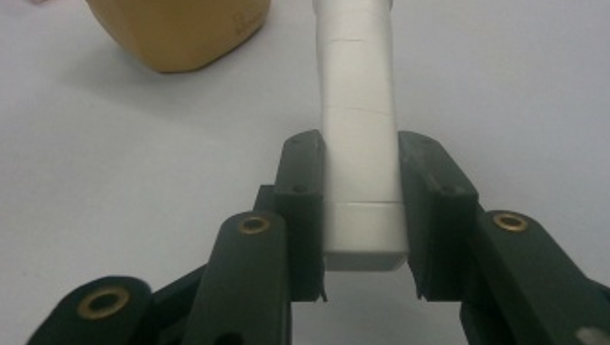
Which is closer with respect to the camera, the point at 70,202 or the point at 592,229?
the point at 592,229

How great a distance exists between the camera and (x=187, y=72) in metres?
0.20

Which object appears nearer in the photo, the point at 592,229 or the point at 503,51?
the point at 592,229

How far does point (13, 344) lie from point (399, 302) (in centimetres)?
12.2

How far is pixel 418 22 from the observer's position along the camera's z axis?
204 millimetres

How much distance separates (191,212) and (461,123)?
11.7 centimetres

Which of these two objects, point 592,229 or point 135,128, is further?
point 135,128

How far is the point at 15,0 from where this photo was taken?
0.806 ft

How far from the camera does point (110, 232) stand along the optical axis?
14.8 centimetres

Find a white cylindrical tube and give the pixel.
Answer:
(359, 114)

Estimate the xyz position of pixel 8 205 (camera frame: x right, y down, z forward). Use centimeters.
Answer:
(-11.6, 1.3, 16.0)

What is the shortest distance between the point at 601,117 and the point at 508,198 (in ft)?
0.21

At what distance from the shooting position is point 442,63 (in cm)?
18.5

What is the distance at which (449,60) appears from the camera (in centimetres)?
18.7

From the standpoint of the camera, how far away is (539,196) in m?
0.14

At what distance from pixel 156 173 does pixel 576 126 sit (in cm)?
17.7

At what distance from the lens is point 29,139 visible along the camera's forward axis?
0.18m

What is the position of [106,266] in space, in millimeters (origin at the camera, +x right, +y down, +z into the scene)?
(-69, 33, 141)
